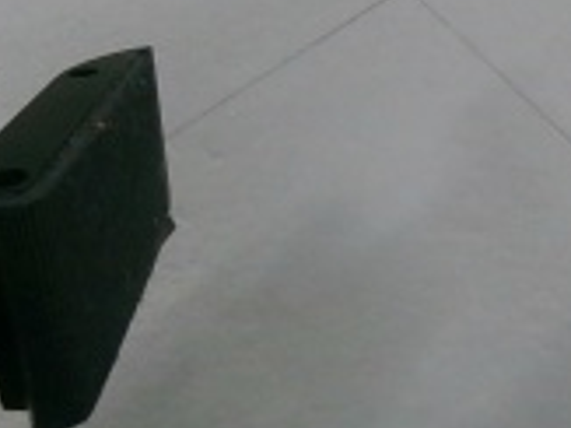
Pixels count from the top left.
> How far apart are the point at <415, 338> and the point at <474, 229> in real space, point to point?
About 2.3 cm
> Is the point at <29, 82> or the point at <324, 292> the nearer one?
The point at <324, 292>
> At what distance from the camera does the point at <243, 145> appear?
About 14.3 cm
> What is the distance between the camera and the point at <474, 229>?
About 13.4 cm
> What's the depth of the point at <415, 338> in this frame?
About 12.6 cm
